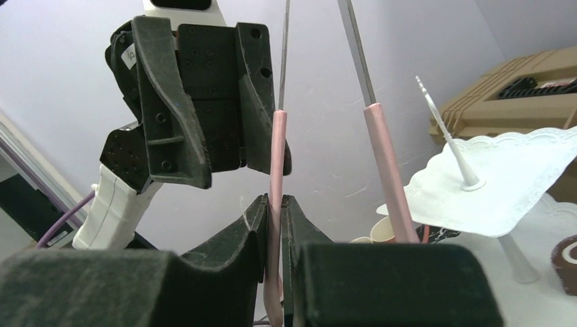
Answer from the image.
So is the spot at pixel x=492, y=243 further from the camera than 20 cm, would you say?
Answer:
Yep.
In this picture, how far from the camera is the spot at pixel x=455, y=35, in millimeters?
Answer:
677 mm.
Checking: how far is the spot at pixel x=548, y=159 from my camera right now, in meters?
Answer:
0.243 m.
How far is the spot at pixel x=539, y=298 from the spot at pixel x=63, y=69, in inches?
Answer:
35.3 in.
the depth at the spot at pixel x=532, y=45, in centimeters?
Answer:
62.0 cm.
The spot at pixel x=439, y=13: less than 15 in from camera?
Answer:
Nope.
